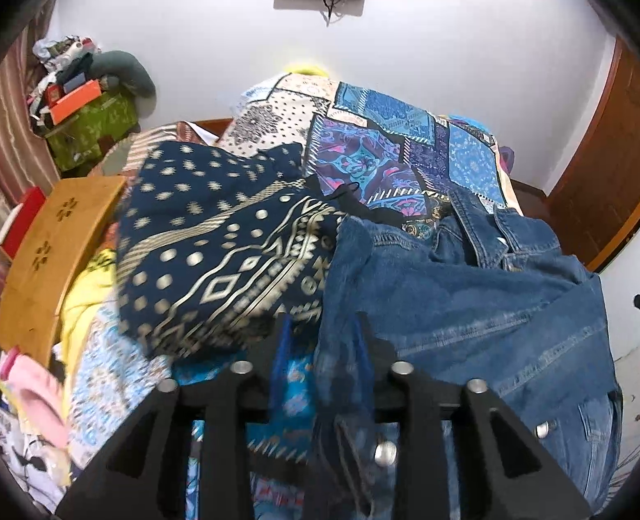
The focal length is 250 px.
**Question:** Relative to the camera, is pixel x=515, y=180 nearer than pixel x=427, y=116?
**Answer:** No.

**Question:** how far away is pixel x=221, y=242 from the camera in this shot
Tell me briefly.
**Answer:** Estimated at 172 mm.

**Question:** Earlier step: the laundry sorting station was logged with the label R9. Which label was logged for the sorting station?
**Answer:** The sorting station was logged as R9.

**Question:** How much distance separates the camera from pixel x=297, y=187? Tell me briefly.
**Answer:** Roughly 266 mm.

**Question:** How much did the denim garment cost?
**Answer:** Can't tell from the photo.

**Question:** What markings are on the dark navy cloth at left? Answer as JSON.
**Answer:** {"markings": ["dots", "diamonds", "stripes"]}

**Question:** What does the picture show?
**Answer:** A black two-jawed gripper reaches toward a denim garment and a patterned navy cloth piled on a colourful patchwork bedspread.

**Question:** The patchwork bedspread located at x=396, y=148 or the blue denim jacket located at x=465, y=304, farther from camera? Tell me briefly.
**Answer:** The patchwork bedspread lies farther out.

